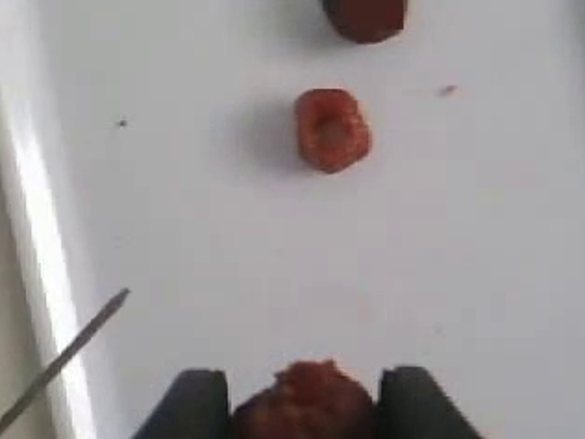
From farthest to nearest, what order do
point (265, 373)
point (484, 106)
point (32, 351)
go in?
point (32, 351)
point (265, 373)
point (484, 106)

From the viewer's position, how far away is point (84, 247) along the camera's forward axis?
292mm

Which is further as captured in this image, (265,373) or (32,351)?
(32,351)

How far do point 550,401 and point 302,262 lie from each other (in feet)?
0.26

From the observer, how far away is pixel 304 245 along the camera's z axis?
0.27 m

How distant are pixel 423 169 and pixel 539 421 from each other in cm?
7.7

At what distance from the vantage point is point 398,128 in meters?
0.26

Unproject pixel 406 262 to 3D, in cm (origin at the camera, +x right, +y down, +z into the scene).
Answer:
(3.3, 1.2, 26.2)

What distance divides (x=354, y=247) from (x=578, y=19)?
88mm

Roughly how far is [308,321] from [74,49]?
11.2cm

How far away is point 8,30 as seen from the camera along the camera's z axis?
28.8cm

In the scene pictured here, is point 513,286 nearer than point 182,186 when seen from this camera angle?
Yes

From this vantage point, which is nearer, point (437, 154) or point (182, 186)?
point (437, 154)

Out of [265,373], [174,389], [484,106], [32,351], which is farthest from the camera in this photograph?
[32,351]

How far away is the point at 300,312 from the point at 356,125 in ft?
0.20

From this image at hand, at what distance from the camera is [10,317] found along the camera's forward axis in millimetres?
303

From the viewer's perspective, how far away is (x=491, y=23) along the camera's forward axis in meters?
0.25

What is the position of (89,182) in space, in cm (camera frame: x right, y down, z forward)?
(-6.4, -1.2, 28.9)

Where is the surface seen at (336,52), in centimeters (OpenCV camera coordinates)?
(1.3, -4.8, 26.2)

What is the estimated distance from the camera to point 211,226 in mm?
278

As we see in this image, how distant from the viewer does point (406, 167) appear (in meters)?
0.26

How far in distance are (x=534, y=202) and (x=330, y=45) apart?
0.07 meters

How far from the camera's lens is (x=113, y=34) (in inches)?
11.09
